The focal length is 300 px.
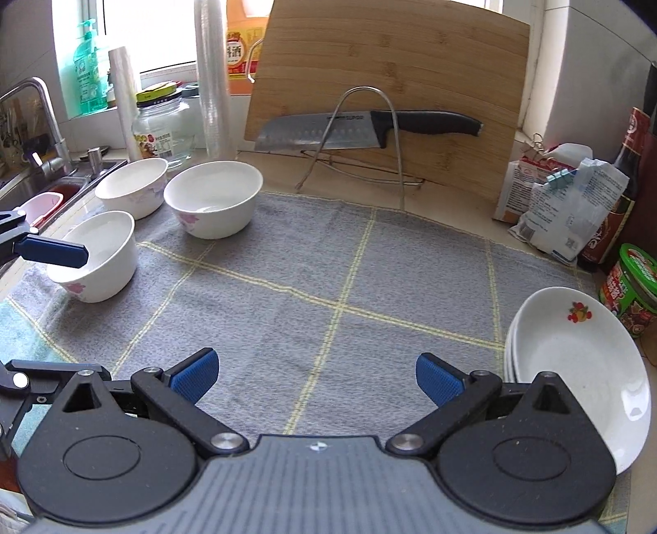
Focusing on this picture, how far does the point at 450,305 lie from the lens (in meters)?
0.27

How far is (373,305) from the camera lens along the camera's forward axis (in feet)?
0.88

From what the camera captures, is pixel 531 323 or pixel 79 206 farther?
pixel 79 206

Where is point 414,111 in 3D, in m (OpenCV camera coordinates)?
(0.109, -0.192, 0.293)

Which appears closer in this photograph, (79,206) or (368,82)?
(368,82)

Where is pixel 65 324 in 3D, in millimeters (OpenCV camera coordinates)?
(-260, 44, 232)

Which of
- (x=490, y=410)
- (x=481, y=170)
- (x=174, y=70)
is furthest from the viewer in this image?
(x=174, y=70)

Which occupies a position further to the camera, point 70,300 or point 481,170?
point 481,170

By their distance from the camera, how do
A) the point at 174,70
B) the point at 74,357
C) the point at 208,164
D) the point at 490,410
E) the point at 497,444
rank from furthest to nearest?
the point at 174,70 > the point at 208,164 > the point at 74,357 > the point at 490,410 > the point at 497,444

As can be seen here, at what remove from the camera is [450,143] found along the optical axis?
30.6cm

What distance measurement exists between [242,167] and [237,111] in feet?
0.66

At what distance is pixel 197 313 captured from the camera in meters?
0.26

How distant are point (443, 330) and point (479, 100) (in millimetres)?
267

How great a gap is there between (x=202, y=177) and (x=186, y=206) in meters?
0.04

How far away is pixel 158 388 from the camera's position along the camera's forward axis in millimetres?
74

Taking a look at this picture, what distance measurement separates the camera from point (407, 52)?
281mm

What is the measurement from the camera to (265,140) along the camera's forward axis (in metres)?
0.39

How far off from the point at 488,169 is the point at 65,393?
397 mm

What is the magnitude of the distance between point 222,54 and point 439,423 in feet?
1.55

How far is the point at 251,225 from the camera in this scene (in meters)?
0.35

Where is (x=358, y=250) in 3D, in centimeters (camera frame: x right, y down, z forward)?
(4.2, -3.3, 31.8)

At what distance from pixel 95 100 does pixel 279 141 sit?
62.3cm

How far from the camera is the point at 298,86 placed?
346 mm
